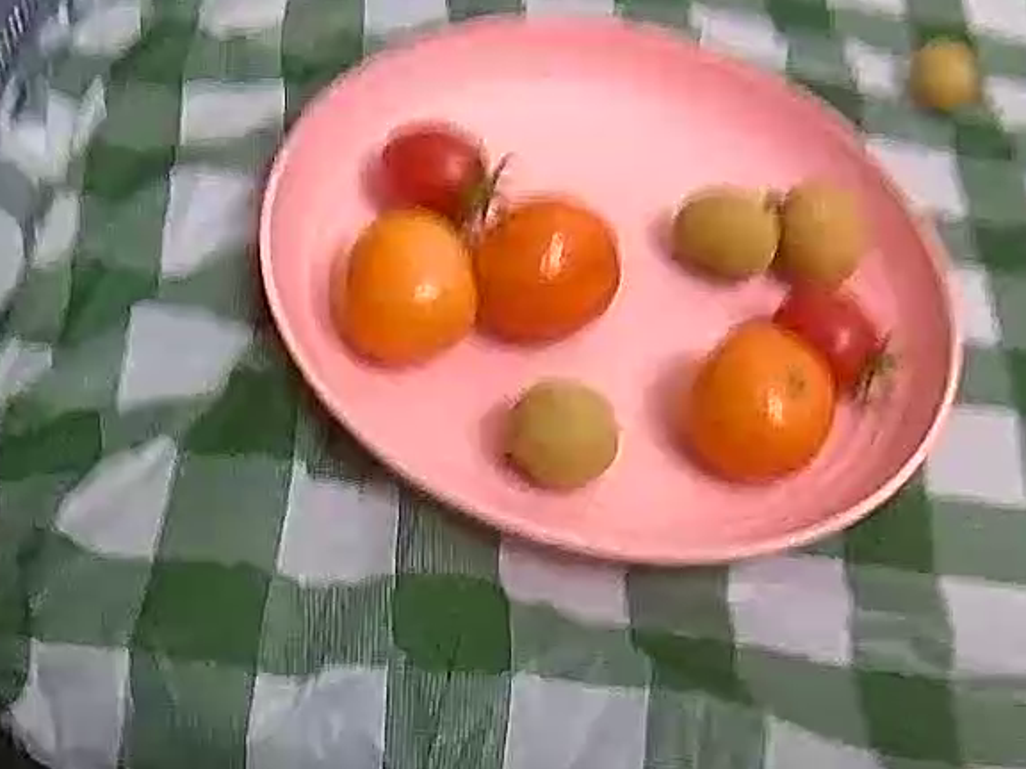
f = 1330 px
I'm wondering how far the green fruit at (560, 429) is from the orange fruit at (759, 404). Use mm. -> About 53 mm
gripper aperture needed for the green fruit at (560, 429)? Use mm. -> About 29 mm
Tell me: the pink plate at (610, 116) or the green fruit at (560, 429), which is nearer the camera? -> The green fruit
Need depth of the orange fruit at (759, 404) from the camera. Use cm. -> About 33 cm
